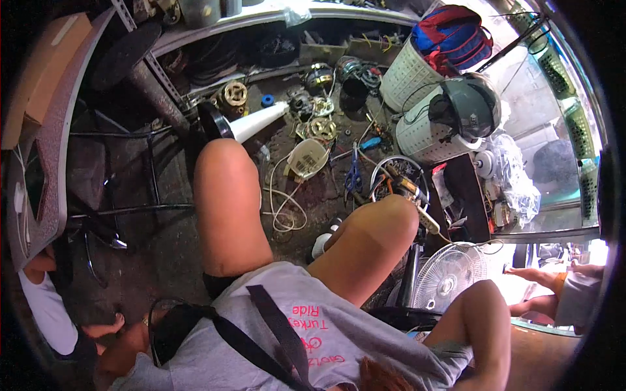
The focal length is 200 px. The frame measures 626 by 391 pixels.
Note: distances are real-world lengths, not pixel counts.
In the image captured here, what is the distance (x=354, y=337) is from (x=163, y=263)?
33.88 inches

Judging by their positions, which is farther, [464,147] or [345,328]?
[464,147]

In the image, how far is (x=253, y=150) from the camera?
81.1cm

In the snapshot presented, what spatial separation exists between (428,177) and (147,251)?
1.33 m

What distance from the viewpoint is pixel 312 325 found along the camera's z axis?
0.22 metres

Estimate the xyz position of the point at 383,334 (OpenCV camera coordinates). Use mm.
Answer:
(98, 176, 197)

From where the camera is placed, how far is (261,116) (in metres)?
0.69

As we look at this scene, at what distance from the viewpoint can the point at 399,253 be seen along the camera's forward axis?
0.38 meters

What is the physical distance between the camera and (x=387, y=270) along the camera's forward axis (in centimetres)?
38.8

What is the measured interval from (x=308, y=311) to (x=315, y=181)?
613mm

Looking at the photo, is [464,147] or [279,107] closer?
[464,147]

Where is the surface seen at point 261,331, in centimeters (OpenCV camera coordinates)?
(-4.7, 14.7, 17.8)

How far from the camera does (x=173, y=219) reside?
2.339 feet

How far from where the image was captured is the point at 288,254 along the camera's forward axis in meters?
0.77

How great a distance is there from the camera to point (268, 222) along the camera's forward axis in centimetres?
76.1

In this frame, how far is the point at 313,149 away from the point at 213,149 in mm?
545

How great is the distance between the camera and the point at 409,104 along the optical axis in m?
0.80

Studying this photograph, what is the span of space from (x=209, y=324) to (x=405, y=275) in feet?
2.33

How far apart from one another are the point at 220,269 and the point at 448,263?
90.1 centimetres

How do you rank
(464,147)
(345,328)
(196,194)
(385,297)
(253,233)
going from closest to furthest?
1. (345,328)
2. (196,194)
3. (253,233)
4. (464,147)
5. (385,297)

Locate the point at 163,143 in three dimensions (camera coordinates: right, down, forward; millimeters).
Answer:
(-631, -232, 713)

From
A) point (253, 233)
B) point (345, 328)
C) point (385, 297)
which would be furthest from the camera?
point (385, 297)

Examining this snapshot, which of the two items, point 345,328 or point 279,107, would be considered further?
point 279,107
